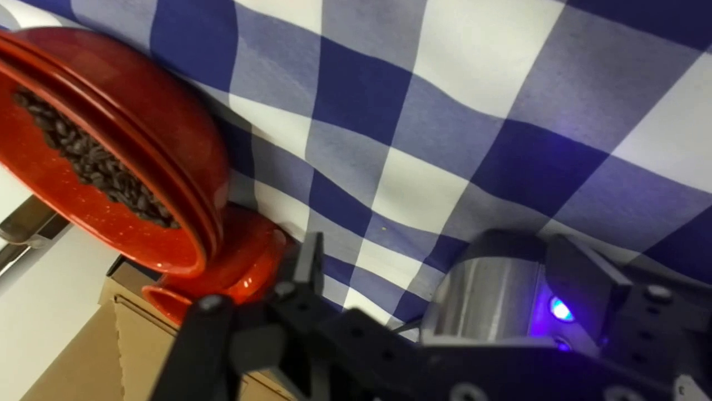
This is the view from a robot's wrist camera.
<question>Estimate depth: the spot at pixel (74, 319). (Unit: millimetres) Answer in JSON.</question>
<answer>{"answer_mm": 873}</answer>
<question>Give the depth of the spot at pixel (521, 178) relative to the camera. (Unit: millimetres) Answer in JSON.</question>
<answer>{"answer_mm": 175}</answer>
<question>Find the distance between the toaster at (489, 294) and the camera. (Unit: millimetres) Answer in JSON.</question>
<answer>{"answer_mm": 180}</answer>
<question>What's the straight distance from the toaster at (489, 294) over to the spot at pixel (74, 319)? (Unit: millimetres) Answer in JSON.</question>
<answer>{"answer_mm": 981}</answer>
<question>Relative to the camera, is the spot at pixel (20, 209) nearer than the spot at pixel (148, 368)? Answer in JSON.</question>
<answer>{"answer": true}</answer>
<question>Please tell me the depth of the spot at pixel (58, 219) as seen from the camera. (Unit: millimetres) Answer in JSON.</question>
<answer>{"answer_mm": 648}</answer>
